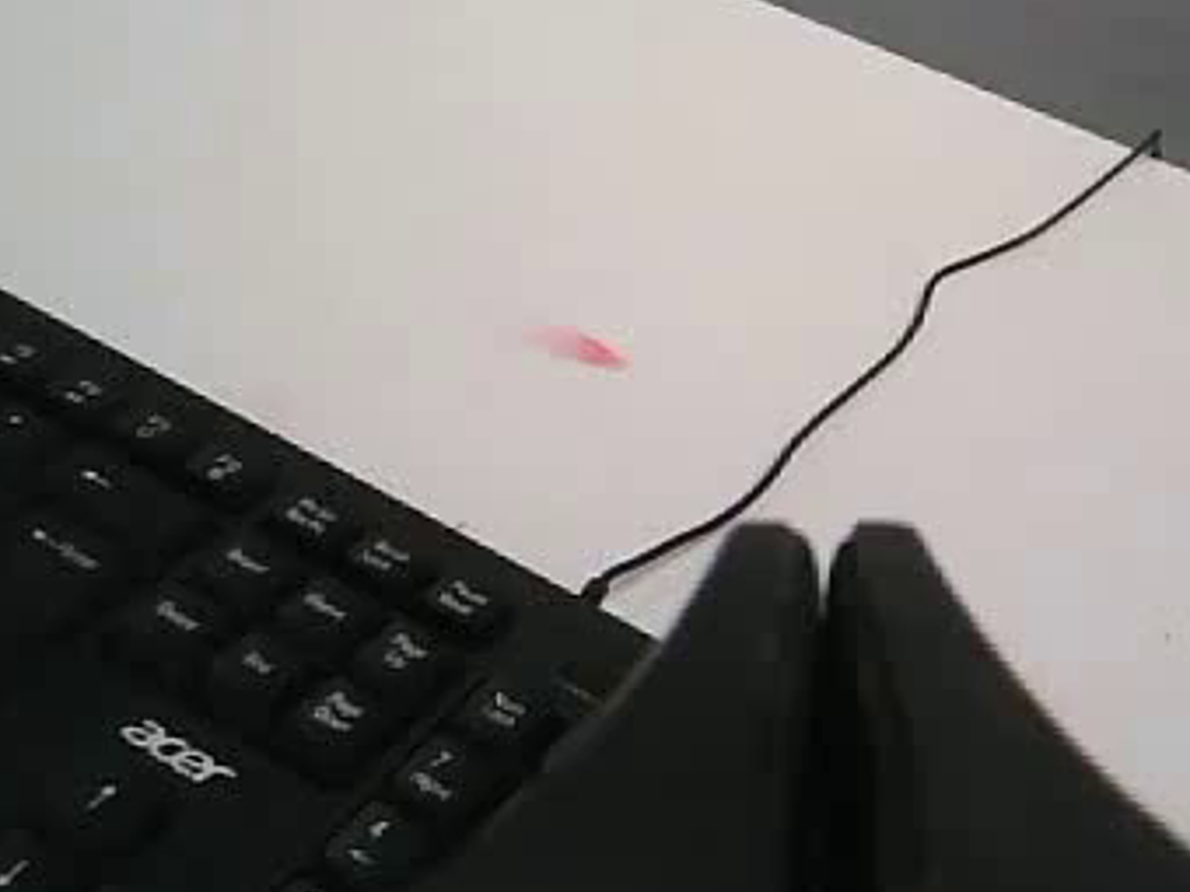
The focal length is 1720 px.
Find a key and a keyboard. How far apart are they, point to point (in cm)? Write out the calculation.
Key: at (376, 851), depth ~ 28.4 cm
Keyboard: at (89, 701), depth ~ 29.7 cm
Gap across the image ~ 5.6 cm
Depth gap = 29.7 - 28.4 = 1.3 cm
Total distance = sqrt(gap across the image**2 + depth gap**2) = sqrt(5.6**2 + 1.3**2) = 5.7 cm
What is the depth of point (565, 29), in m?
0.656
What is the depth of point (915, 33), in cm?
128.2
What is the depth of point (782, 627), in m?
0.097
